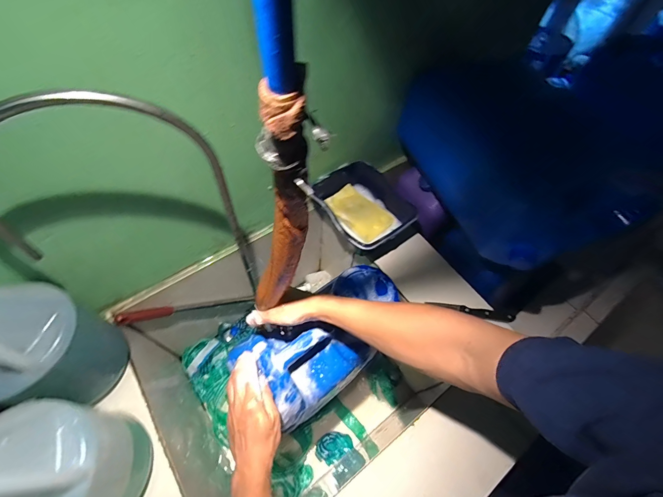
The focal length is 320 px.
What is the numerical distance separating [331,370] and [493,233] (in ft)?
1.28

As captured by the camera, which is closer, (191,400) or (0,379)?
(0,379)

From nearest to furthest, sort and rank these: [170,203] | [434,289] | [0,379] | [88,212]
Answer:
[0,379], [88,212], [170,203], [434,289]

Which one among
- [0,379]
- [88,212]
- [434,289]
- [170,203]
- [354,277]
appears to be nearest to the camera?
[0,379]

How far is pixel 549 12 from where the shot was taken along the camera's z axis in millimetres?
922

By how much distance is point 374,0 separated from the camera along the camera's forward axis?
54.6 cm

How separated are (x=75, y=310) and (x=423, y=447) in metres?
0.56

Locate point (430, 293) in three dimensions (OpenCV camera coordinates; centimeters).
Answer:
(21.9, 9.9, 70.5)

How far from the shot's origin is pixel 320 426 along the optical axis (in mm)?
824

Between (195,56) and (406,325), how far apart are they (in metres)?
0.41

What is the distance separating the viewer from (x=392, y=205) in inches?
27.79

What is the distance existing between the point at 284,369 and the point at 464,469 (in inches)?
12.93

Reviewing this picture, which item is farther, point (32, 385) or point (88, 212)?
point (88, 212)

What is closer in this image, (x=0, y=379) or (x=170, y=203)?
(x=0, y=379)

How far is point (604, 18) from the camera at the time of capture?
59.76 inches

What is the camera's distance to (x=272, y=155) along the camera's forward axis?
0.24 m

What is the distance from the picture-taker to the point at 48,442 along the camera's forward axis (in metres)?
0.33

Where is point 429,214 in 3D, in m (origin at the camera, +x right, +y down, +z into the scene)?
(0.236, -0.083, 0.763)

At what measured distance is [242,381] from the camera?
473mm

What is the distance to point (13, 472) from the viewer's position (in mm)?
284

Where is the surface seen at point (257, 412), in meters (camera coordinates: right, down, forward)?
(-0.104, 0.229, 0.445)

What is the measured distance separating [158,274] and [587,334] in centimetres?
102.6

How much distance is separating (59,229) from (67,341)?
0.15 m
